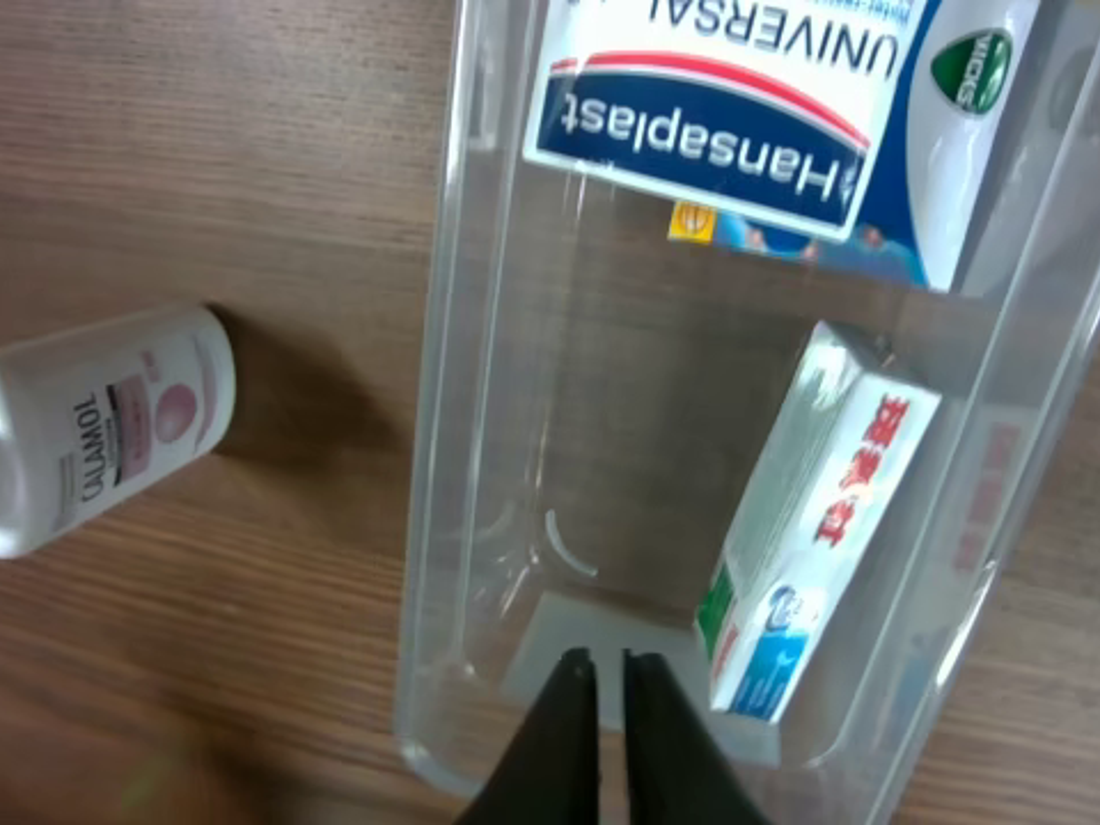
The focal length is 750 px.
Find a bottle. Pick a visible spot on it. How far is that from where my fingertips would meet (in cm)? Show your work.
Where the fingertips would meet: at (626, 682), depth ≈ 9.5 cm
Bottle: at (67, 415), depth ≈ 21.1 cm
Forward = object depth − fingertip depth = 21.1 − 9.5 = 11.6 cm
Right of the fingertips ≈ -16.0 cm
Down from the fingertips ≈ -3.3 cm
Distance = √(forward² + right² + down²) = √(11.6² + (-16.0)² + (-3.3)²) = 20.0 cm
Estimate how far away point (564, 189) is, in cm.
24.6
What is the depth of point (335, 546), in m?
0.30
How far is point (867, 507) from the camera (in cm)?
20.6
